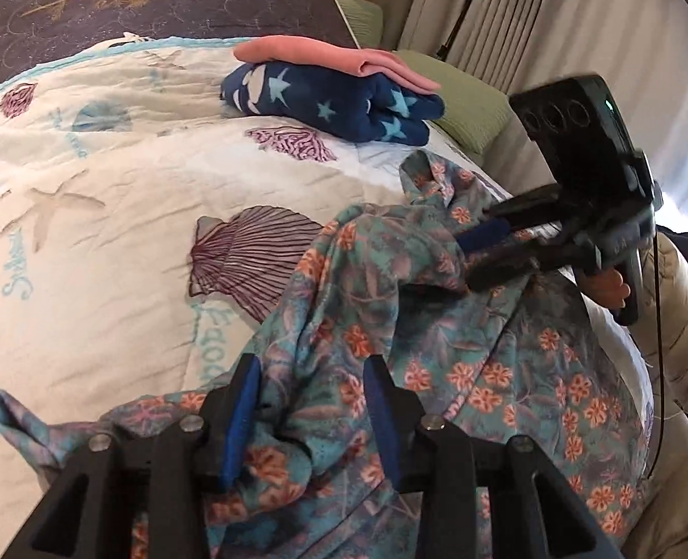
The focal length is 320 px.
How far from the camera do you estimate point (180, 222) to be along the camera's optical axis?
196 millimetres

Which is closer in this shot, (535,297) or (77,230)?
(77,230)

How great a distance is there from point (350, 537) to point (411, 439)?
7.1cm

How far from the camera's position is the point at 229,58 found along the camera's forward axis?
54.7 centimetres

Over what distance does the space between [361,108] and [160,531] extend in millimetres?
387

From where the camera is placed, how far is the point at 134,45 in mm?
405

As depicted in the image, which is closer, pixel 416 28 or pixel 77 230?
pixel 77 230

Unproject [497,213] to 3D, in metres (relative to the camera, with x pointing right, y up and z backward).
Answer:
(0.116, 0.049, -0.214)

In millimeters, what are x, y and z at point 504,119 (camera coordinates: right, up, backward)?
(585, 562, -912)

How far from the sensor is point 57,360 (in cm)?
11.0

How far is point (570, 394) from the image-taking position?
17.4cm

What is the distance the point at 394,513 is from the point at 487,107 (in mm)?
1155

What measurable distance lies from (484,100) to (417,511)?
1168 millimetres

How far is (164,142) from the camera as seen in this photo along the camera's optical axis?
0.896ft

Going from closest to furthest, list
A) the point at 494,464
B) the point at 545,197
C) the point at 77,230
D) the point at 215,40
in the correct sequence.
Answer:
the point at 494,464 → the point at 77,230 → the point at 545,197 → the point at 215,40

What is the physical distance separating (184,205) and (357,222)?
0.136 meters

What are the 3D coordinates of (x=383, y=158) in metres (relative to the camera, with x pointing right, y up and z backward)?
(0.049, 0.143, -0.353)

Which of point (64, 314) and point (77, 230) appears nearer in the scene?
point (64, 314)

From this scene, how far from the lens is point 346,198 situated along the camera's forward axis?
0.269 meters

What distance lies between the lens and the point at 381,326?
0.140 m

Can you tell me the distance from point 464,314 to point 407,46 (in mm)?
1482

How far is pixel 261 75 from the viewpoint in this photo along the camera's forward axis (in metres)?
0.389

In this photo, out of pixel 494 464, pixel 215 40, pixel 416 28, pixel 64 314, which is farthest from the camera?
pixel 416 28
